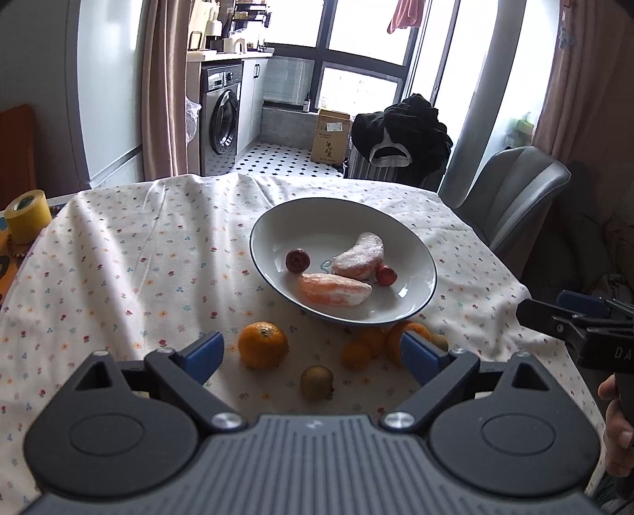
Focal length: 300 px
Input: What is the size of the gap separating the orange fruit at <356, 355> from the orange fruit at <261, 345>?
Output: ~4.7 cm
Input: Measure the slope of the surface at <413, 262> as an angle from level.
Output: ~41 deg
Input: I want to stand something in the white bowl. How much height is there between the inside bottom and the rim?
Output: ~3.3 cm
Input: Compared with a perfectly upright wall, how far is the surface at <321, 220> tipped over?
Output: ~53 deg
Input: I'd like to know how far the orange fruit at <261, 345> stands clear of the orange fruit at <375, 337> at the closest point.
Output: ~6.9 cm
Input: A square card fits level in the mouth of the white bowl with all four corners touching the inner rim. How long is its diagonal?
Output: ~19.4 cm
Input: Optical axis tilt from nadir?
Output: ~51 deg
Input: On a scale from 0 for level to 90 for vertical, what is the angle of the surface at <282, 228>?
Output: ~40 deg
